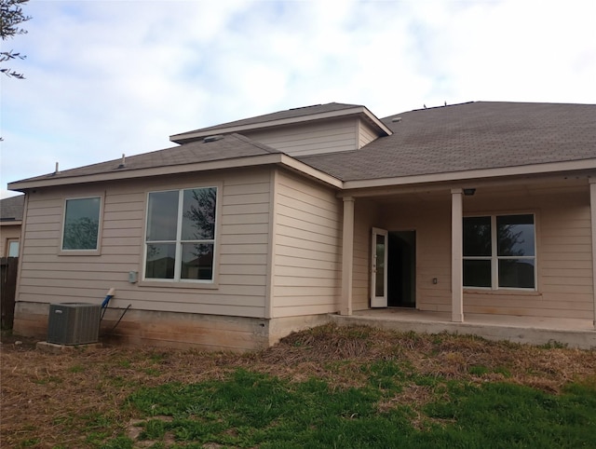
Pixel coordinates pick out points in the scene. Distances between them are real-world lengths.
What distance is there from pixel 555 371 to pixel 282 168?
4594 millimetres

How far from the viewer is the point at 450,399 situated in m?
4.78

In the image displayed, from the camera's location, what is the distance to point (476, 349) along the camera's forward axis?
660 centimetres

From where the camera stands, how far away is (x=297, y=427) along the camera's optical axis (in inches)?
164

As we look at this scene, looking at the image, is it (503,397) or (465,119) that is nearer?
(503,397)

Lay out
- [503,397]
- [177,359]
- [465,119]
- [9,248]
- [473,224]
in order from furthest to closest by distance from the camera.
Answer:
[9,248] → [465,119] → [473,224] → [177,359] → [503,397]

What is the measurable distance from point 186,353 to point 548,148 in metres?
6.80

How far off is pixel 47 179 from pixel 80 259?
181cm

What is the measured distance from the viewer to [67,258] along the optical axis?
9336 millimetres

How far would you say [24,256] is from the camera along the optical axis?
992 centimetres

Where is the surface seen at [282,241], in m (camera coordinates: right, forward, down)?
(-0.24, 7.50, 0.27)

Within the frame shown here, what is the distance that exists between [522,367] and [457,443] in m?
2.55

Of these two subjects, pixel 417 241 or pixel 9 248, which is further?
pixel 9 248

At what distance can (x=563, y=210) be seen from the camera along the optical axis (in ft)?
30.8

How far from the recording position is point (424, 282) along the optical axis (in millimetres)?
10578

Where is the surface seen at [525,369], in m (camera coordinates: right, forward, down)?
(2.74, 5.74, 1.74)

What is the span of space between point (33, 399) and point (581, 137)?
9191 mm

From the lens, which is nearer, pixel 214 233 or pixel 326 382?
pixel 326 382

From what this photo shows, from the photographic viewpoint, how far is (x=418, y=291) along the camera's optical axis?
10.6 metres

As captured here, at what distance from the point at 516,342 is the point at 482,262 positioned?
9.96 feet

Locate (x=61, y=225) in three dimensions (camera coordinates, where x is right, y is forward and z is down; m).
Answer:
(-4.73, 9.56, 0.03)

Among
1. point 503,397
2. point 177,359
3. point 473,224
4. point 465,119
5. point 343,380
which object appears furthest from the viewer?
point 465,119

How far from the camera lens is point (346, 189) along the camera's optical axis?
893 centimetres
